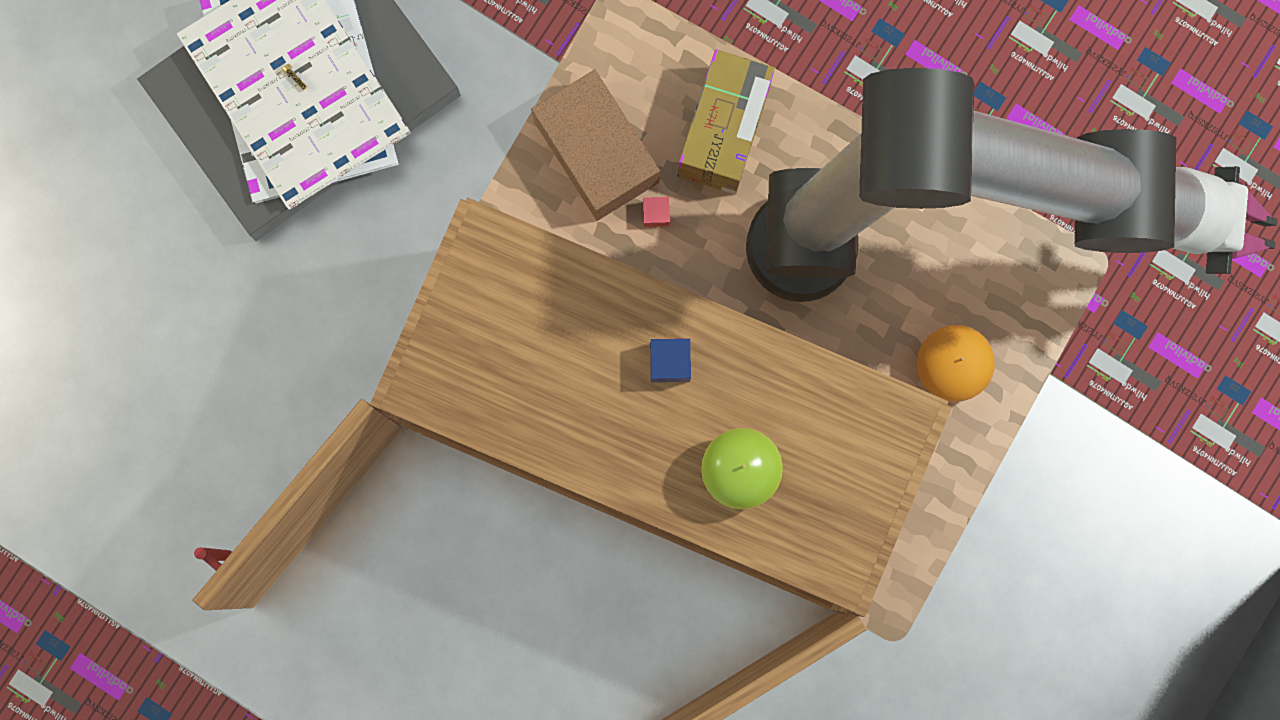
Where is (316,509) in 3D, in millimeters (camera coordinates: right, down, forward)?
(-302, 139, 2067)

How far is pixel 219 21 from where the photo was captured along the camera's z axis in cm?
216.8

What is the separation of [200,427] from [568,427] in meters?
0.450

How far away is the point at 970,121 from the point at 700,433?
421mm

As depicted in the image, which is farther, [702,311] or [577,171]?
[577,171]

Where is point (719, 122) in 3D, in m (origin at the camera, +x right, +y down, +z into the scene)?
(0.077, -0.230, 2.143)

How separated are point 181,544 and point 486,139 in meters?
0.501

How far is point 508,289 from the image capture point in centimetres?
194.7

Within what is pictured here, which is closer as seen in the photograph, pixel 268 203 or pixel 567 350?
pixel 567 350

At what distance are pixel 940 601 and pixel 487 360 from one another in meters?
0.541

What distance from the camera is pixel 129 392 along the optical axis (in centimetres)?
219.1

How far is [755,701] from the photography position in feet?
7.092

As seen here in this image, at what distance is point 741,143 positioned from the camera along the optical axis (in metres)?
2.140

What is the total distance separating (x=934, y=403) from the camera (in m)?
1.937

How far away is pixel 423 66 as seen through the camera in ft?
7.175

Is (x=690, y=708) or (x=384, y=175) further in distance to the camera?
(x=384, y=175)

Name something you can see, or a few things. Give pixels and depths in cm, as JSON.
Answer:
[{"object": "book", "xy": [278, 107], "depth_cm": 215.9}, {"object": "box", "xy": [725, 121], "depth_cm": 214.3}]

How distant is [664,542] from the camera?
2177 mm
